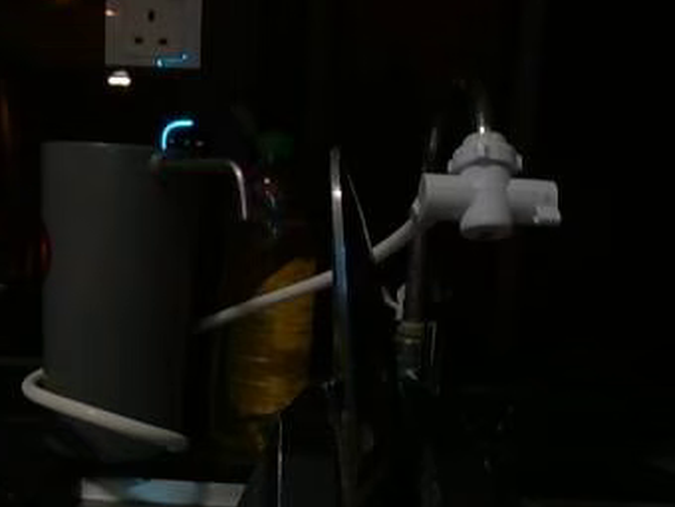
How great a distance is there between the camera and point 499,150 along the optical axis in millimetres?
491

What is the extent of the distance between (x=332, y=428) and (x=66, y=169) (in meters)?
0.54

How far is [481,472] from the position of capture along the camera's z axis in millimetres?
84

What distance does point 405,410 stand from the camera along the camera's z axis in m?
0.09

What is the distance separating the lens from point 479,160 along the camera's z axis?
1.611 ft

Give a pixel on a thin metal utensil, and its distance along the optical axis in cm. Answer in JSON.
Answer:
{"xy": [354, 293], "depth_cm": 9.2}

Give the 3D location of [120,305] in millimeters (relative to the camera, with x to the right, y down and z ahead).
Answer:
(-163, 38, 586)

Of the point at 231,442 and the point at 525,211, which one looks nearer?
the point at 525,211

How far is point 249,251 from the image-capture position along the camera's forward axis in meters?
0.67

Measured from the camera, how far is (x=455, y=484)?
0.268 feet

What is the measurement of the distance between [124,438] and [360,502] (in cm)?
53.5

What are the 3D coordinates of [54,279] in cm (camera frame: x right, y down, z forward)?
(-21.6, 1.9, 59.6)

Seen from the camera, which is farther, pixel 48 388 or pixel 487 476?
pixel 48 388

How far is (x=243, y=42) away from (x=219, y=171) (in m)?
0.21

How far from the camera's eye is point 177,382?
0.62 metres

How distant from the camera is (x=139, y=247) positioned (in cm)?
58.6

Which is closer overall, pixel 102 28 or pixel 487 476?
pixel 487 476

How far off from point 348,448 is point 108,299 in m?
0.53
